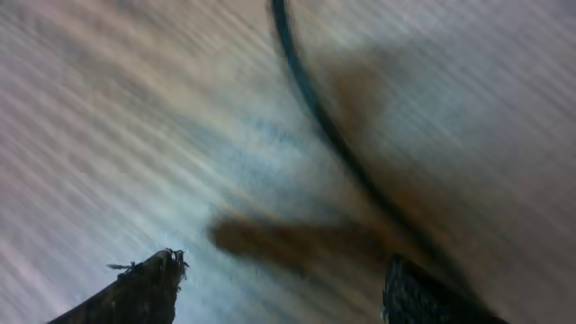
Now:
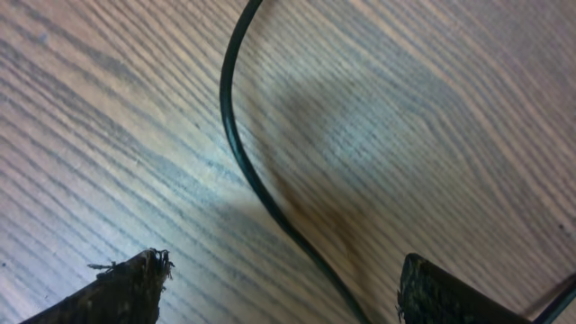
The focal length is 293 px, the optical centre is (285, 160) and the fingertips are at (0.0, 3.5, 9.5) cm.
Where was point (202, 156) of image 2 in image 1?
[248, 115]
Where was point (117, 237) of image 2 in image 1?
[151, 227]
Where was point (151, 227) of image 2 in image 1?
[190, 213]
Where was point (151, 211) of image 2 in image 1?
[189, 192]
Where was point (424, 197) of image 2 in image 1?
out of view
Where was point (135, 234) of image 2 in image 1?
[173, 222]
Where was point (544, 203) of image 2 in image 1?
out of view
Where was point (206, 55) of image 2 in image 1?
out of view
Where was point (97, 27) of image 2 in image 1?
out of view
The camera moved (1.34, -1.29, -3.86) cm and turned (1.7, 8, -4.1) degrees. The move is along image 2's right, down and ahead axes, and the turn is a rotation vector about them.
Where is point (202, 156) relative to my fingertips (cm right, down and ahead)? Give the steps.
Match in image 1: (248, 115)
Lens distortion: small
Corrected for the turn = (248, 115) rotated by (-1.7, -8, 4.1) degrees = (209, 119)
Parallax in y = 119 - 156 = -37 px
Pixels from centre = 119 - 160 = -41 px
Depth = (focal length * move down - pixels from centre * move ahead) / parallax = (293 * (-1.29) - (-41) * (-3.86)) / (-37) = (-377.97 - 158.26) / (-37) = -536.23 / (-37) = 14.5 cm
Right of the camera = (x - centre x) * depth / focal length = (202 - 285) * 14.5 / 293 = -4.1 cm
Down from the camera = (y - centre y) * depth / focal length = (156 - 160) * 14.5 / 293 = -0.2 cm
From the fingertips = (right, down, depth) - fingertips = (-4.1, -0.2, 14.5) - (0.0, 3.5, 9.5) = (-4.1, -3.7, 5.0) cm
Would the fingertips close on that exact spot? no
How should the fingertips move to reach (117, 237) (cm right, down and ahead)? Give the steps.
Match in image 1: (151, 227)
Lens distortion: small
Corrected for the turn = (151, 227) rotated by (-1.7, -8, 4.1) degrees = (91, 230)
Parallax in x = 91 - 117 = -26 px
Pixels from centre = 91 - 285 = -194 px
Depth = (focal length * move right - pixels from centre * move ahead) / parallax = (293 * 1.34 - (-194) * (-3.86)) / (-26) = (392.62 - 748.84) / (-26) = -356.22 / (-26) = 13.7 cm
Right of the camera = (x - centre x) * depth / focal length = (117 - 285) * 13.7 / 293 = -7.9 cm
Down from the camera = (y - centre y) * depth / focal length = (237 - 160) * 13.7 / 293 = 3.6 cm
From the fingertips = (right, down, depth) - fingertips = (-7.9, 3.6, 13.7) - (0.0, 3.5, 9.5) = (-7.9, 0.1, 4.2) cm
Would the fingertips close on that exact spot? no
